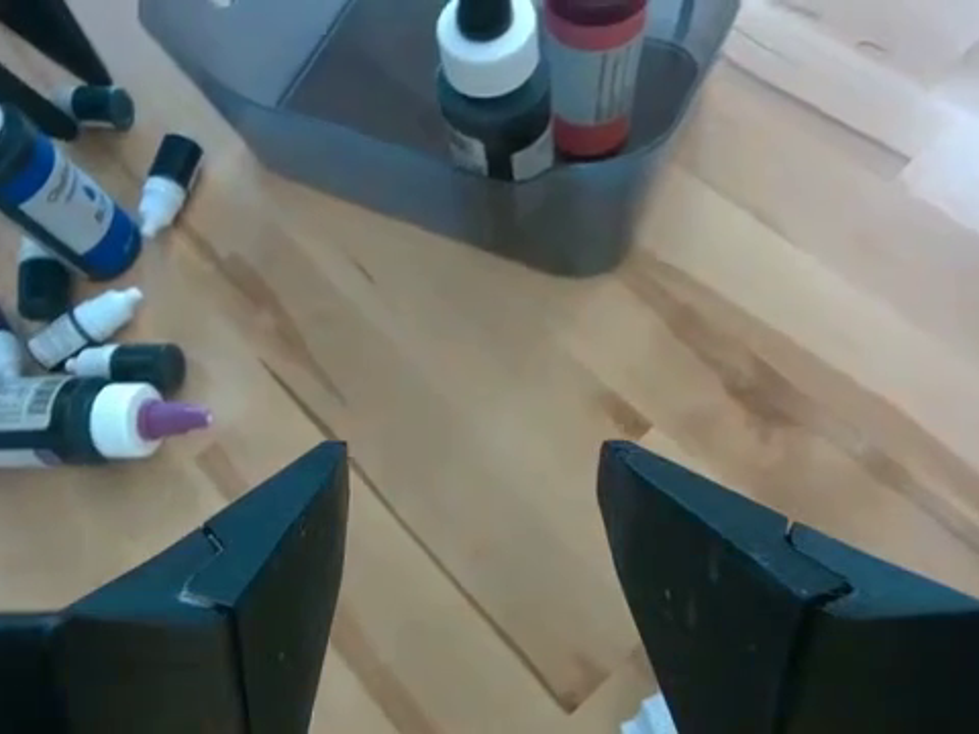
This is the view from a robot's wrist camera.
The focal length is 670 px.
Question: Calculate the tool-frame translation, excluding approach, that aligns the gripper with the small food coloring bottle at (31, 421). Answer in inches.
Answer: left 5.9 inches; down 1.7 inches

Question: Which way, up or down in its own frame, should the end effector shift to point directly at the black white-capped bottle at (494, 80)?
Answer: up

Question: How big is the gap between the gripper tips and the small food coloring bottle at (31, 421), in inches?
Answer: 7.7 inches

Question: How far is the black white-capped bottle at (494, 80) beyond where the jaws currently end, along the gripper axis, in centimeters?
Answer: 10.1 centimeters

